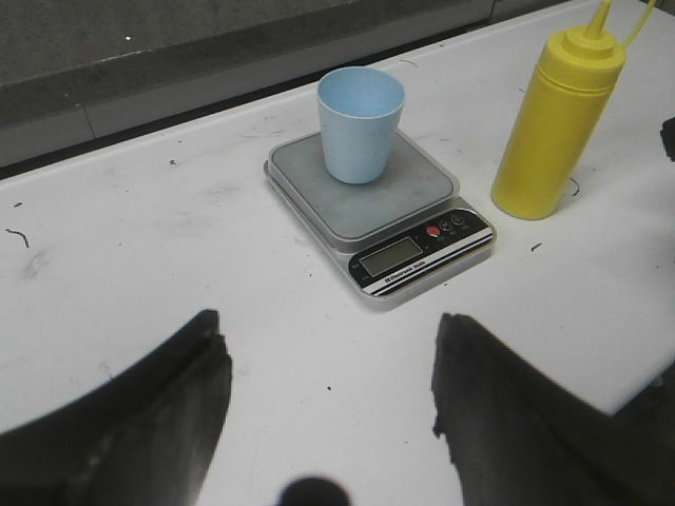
If the left and right halves of the photo were swapped, would the bottle near (x=582, y=60) end up in the right half?
no
Once the image is turned upside down by a half-turn rotation, is the bottle near (x=582, y=60) on the left or right of the cup?
left
